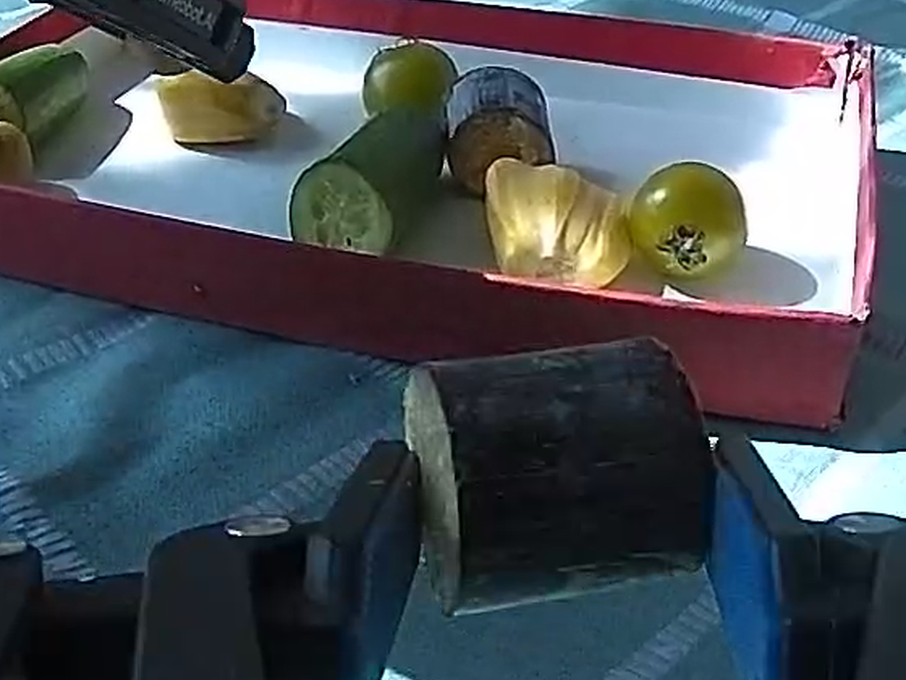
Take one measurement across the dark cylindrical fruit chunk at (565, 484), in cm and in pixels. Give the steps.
Physical size ~ 2.8 cm
Endpoints: (543, 353), (583, 591)
Size in the image = sqrt((583 - 543)**2 + (591 - 353)**2) = 241 px
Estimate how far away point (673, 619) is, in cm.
24.2
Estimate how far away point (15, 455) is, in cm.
26.9
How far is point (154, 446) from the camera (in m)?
0.28
